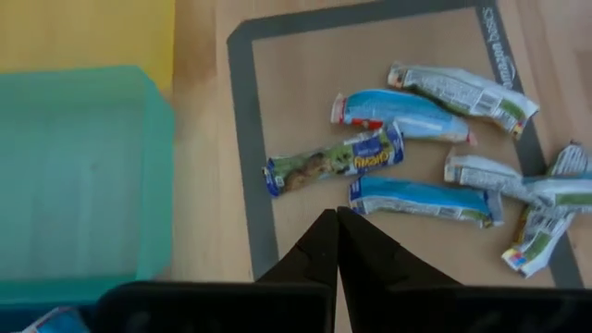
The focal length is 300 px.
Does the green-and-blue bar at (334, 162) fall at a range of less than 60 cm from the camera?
Yes
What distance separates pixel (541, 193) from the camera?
25.9 cm
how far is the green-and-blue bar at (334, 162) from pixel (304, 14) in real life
17.7 cm
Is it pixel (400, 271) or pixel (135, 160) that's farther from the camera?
Pixel (135, 160)
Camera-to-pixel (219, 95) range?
31.4 cm
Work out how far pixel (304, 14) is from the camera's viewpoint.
32.8 cm
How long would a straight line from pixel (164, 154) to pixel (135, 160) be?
4.5 cm
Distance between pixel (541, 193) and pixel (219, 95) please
31.6 cm
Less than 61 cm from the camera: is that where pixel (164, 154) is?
Yes
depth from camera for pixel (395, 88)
30.8 cm
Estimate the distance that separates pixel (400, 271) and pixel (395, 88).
27.9 cm
